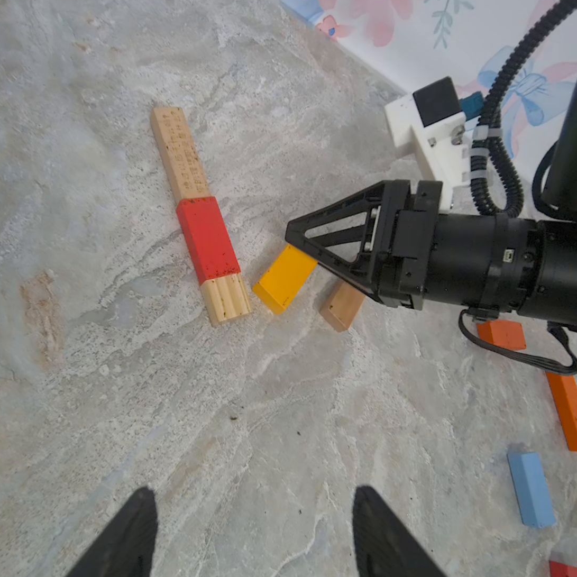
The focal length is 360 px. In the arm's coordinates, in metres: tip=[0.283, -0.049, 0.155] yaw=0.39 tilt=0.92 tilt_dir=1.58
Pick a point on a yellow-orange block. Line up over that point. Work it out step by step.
Yellow-orange block: pixel (227, 300)
Where the gripper would land: (155, 470)
Offset right in the picture ~ 0.038 m
Offset up in the picture ~ 0.102 m
Picture right, in the arm's axes = (cos(yaw), sin(yaw)) = (cos(0.39), sin(0.39)) = (0.925, 0.380)
Picture up, in the arm's axes = (-sin(yaw), cos(yaw)) = (-0.380, 0.925)
Move = offset right * picture right + offset up * picture up = 0.038 * (0.925, 0.380) + 0.102 * (-0.380, 0.925) = (-0.004, 0.109) m
New position = tip + move = (0.283, -0.049) + (-0.004, 0.109) = (0.279, 0.060) m
Length of the move = sqrt((-0.004)**2 + 0.109**2) = 0.109 m
Lined up before moving (within 0.02 m)? 0.109 >= 0.02, so no
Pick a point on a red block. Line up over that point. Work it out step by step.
Red block: pixel (199, 214)
Where the gripper would land: (155, 470)
Offset right in the picture ~ 0.013 m
Offset up in the picture ~ 0.160 m
Picture right, in the arm's axes = (cos(yaw), sin(yaw)) = (cos(0.39), sin(0.39)) = (0.925, 0.380)
Picture up, in the arm's axes = (-sin(yaw), cos(yaw)) = (-0.380, 0.925)
Move = offset right * picture right + offset up * picture up = 0.013 * (0.925, 0.380) + 0.160 * (-0.380, 0.925) = (-0.049, 0.153) m
New position = tip + move = (0.283, -0.049) + (-0.049, 0.153) = (0.234, 0.104) m
Length of the move = sqrt((-0.049)**2 + 0.153**2) = 0.161 m
Lined up before moving (within 0.02 m)? 0.161 >= 0.02, so no
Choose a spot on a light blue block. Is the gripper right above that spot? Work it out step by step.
Light blue block: pixel (527, 468)
Where the gripper would land: (155, 470)
Offset right in the picture ~ 0.351 m
Offset up in the picture ~ -0.009 m
Picture right, in the arm's axes = (cos(yaw), sin(yaw)) = (cos(0.39), sin(0.39)) = (0.925, 0.380)
Picture up, in the arm's axes = (-sin(yaw), cos(yaw)) = (-0.380, 0.925)
Move = offset right * picture right + offset up * picture up = 0.351 * (0.925, 0.380) + (-0.009) * (-0.380, 0.925) = (0.328, 0.125) m
New position = tip + move = (0.283, -0.049) + (0.328, 0.125) = (0.611, 0.076) m
Length of the move = sqrt(0.328**2 + 0.125**2) = 0.351 m
Lined up (within 0.02 m)? 0.351 >= 0.02, so no
